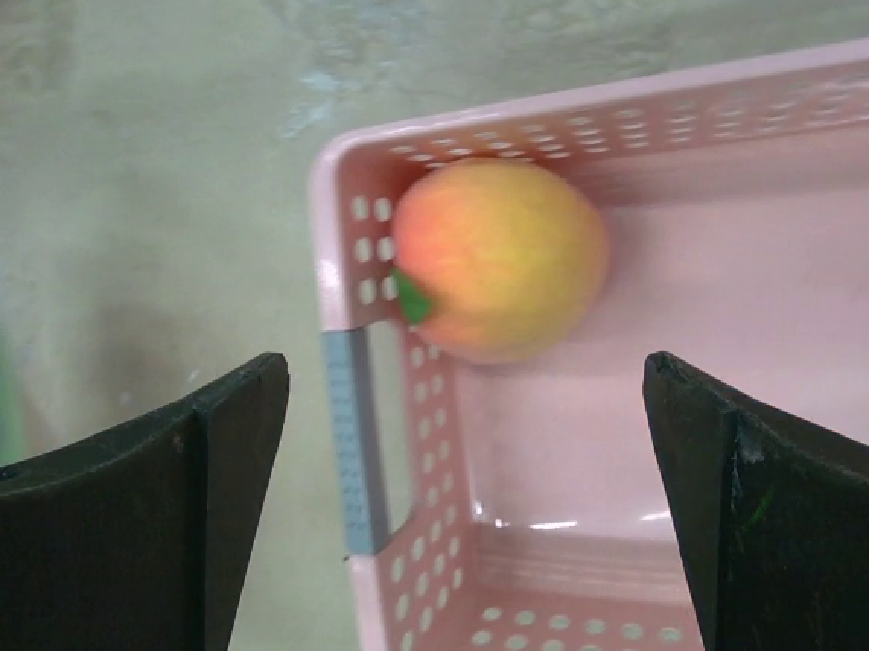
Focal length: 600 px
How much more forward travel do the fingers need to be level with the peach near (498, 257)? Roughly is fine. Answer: The axial distance from the jaws to the peach near (498, 257) is 48 mm.
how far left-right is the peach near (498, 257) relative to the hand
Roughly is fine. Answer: The horizontal offset in the image from the tool tip to the peach near (498, 257) is 10 mm right.
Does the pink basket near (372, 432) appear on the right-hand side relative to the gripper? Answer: no
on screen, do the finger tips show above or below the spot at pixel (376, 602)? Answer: In the picture, the finger tips are above the spot at pixel (376, 602).
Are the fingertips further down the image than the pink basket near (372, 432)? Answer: No.
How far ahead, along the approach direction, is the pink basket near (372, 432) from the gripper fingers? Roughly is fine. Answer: The gripper's remaining advance to be level with the pink basket near (372, 432) is 15 mm.
